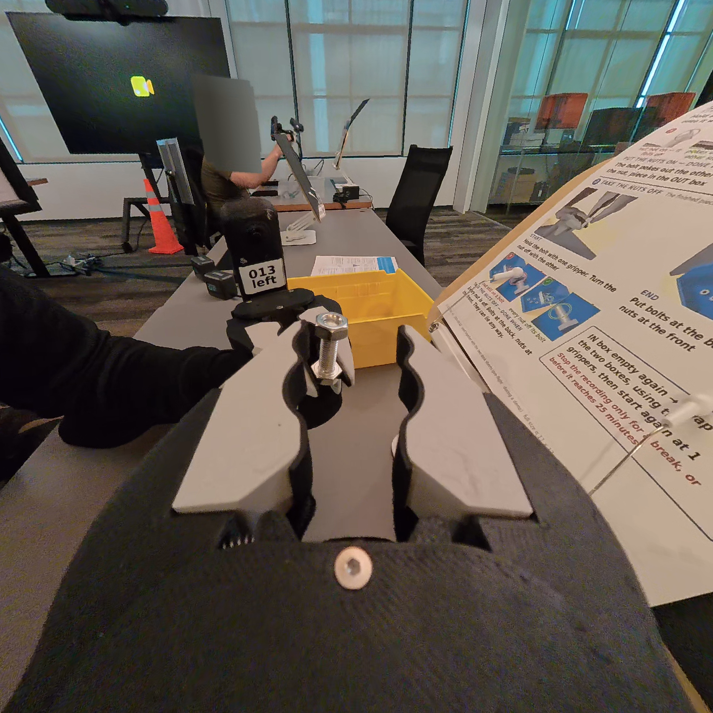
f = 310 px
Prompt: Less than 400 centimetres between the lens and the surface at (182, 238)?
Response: yes

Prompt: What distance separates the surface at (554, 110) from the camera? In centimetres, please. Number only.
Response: 421

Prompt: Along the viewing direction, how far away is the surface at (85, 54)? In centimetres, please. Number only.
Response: 266

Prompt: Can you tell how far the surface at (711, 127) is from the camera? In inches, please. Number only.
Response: 9

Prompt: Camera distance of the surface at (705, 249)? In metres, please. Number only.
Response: 0.19

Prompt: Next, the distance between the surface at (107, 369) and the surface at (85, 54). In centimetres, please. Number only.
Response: 404

